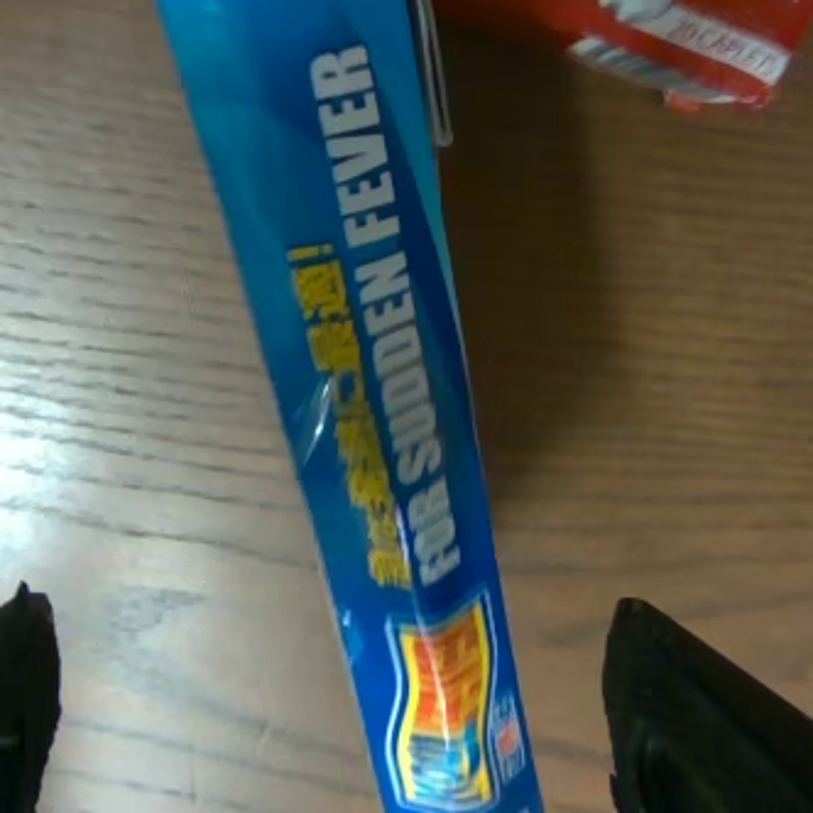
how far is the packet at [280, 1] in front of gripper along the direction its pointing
7 millimeters.
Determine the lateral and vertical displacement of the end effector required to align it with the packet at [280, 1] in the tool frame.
Left by 4 millimeters and up by 72 millimeters.
